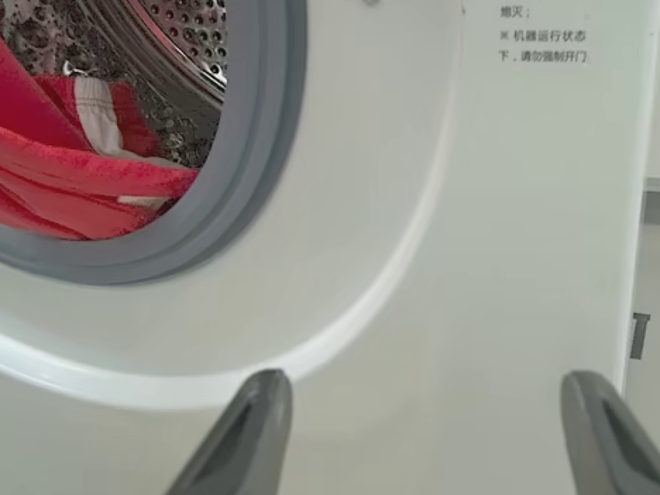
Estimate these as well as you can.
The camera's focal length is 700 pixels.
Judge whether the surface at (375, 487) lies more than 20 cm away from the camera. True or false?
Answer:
true
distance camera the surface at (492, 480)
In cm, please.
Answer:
32.9 cm
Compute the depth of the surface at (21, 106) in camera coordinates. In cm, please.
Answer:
36.0 cm
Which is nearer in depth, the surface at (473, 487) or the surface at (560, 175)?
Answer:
the surface at (560, 175)
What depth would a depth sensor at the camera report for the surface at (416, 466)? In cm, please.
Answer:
34.3 cm
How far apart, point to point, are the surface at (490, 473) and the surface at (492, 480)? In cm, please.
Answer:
0.5 cm
